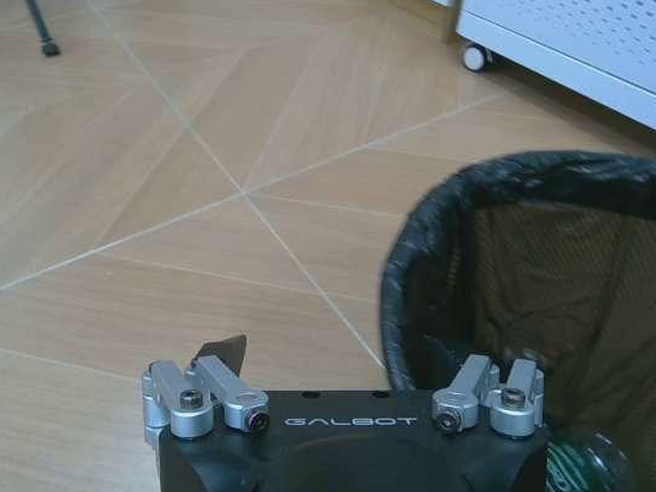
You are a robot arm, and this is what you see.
In the depth comparison of the wood-look floor at x=102, y=208 and the spot at pixel x=167, y=25, the closer one is the wood-look floor at x=102, y=208.
Looking at the spot at pixel x=404, y=40 and the spot at pixel x=331, y=206, what sits nearer the lens is the spot at pixel x=331, y=206.
Seen from the camera, the spot at pixel x=10, y=70 lies at a depth of 92.4 centimeters.
The picture puts the spot at pixel x=58, y=54 at a depth of 96.6 centimeters.
The spot at pixel x=633, y=65 appears at a camera distance of 65.8 centimeters.
